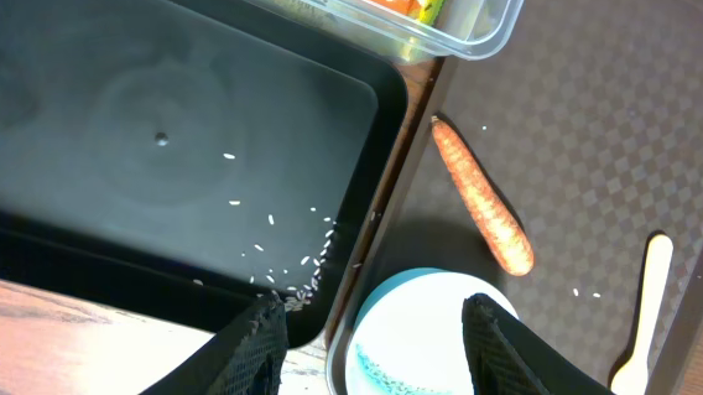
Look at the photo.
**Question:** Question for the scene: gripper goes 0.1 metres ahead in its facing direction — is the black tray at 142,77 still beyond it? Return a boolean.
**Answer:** true

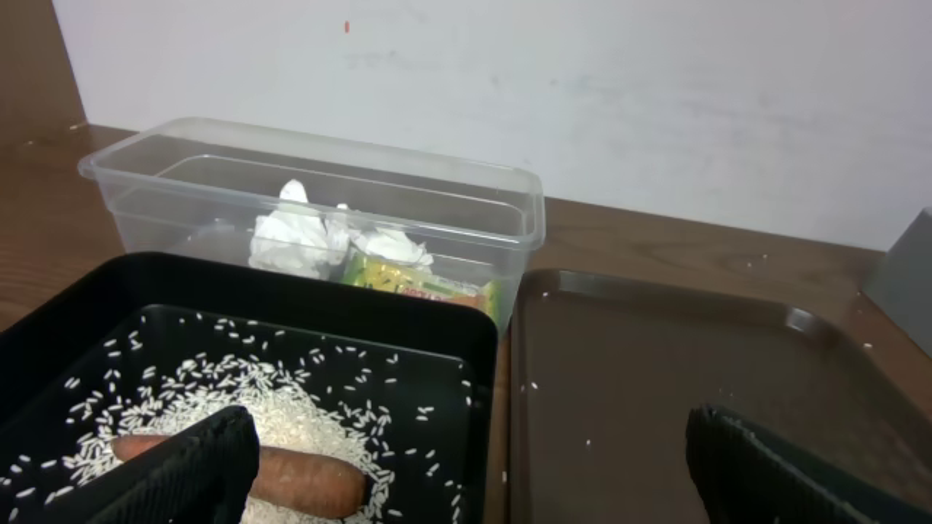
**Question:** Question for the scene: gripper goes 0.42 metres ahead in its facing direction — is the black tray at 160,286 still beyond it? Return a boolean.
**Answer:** false

